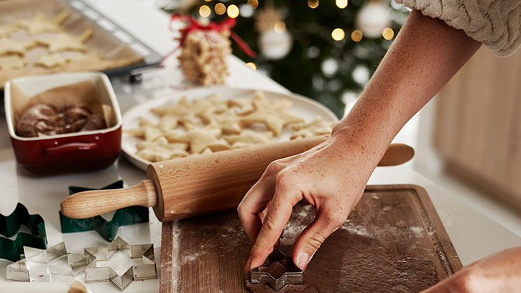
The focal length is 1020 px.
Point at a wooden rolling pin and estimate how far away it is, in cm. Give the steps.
Pixel: (203, 180)
Opposite edges: (65, 210), (412, 148)
Size in pixels = √((412 - 65)² + (210 - 148)²) = 352 px
Real size ≈ 38.3 cm
Distance = focal length × real size / size in pixels = 1020 × 38.3 / 352 = 111.0 cm
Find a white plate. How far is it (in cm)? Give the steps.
Pixel: (224, 92)
Opposite edges: (123, 123), (331, 111)
Size in pixels = √((331 - 123)² + (123 - 111)²) = 208 px
Real size ≈ 27.9 cm
Distance = focal length × real size / size in pixels = 1020 × 27.9 / 208 = 136.8 cm
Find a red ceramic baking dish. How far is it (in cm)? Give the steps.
Pixel: (69, 143)
Opposite edges: (4, 103), (120, 150)
Size in pixels = √((120 - 4)² + (150 - 103)²) = 125 px
Real size ≈ 14.9 cm
Distance = focal length × real size / size in pixels = 1020 × 14.9 / 125 = 121.6 cm
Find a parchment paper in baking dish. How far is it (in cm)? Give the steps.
Pixel: (62, 98)
Opposite edges: (11, 98), (110, 100)
Size in pixels = √((110 - 11)² + (100 - 98)²) = 99 px
Real size ≈ 12.7 cm
Distance = focal length × real size / size in pixels = 1020 × 12.7 / 99 = 130.8 cm
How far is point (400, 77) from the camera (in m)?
1.09
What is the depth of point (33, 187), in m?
1.23
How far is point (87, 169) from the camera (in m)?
1.24
